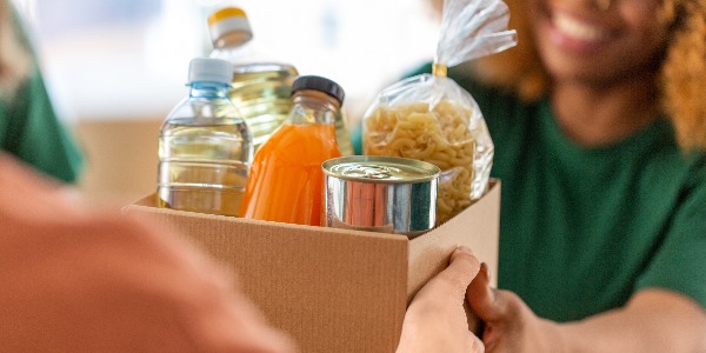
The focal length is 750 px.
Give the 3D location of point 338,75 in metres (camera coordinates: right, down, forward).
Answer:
(-0.05, -0.37, 2.75)

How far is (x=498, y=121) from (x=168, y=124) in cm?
79

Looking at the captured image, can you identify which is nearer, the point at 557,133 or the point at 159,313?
the point at 159,313

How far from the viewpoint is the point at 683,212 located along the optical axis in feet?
4.21

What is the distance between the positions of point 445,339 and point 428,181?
14cm

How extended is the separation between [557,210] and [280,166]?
0.80 metres

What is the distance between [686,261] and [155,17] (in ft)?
7.22

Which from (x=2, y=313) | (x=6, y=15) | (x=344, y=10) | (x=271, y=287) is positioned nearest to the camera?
(x=2, y=313)

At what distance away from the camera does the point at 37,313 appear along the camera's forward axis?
26 cm

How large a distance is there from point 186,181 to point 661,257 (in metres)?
0.84

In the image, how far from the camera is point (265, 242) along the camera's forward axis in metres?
0.67

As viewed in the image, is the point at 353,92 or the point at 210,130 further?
the point at 353,92

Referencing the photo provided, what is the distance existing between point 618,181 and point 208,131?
833mm

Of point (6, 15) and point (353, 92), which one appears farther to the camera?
point (353, 92)

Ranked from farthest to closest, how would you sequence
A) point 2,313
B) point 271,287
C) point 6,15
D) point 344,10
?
1. point 344,10
2. point 6,15
3. point 271,287
4. point 2,313

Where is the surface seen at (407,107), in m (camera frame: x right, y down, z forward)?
(0.06, -0.07, 0.79)

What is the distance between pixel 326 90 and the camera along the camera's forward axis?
2.43 feet

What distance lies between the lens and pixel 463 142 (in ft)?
2.56

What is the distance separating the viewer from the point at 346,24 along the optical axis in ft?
8.89

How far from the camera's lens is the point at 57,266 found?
263mm

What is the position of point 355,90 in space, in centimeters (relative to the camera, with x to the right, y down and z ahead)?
(1, -31, 271)

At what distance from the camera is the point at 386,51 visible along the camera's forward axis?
2.66 metres

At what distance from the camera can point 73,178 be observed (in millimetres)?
1631
